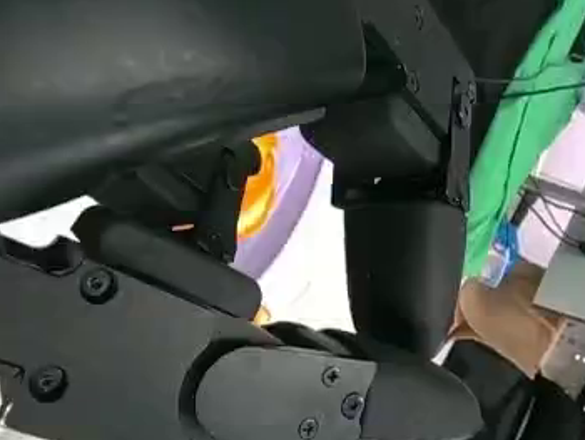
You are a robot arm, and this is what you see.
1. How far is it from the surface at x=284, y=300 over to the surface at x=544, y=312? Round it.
roughly 0.9 m
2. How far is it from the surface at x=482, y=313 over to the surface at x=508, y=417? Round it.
roughly 1.1 m
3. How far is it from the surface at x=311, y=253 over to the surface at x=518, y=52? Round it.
roughly 0.4 m
